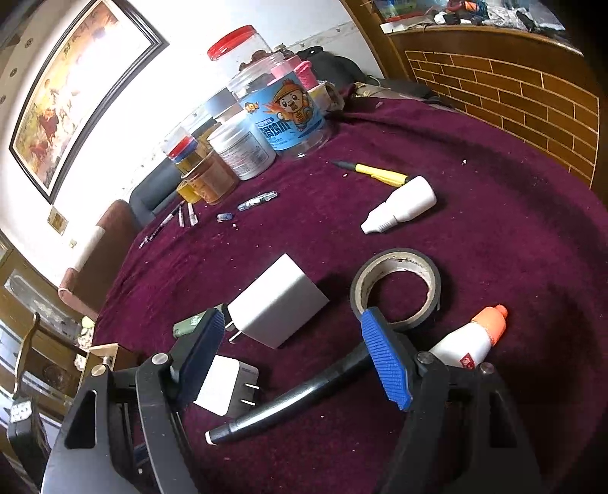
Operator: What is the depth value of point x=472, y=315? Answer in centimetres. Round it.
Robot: Approximately 10 cm
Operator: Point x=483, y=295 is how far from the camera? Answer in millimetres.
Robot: Approximately 104 mm
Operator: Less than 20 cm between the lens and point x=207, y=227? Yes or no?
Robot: No
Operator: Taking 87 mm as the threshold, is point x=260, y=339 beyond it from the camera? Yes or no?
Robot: Yes
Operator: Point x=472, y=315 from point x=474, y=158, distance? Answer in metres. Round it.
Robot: Approximately 0.14 m
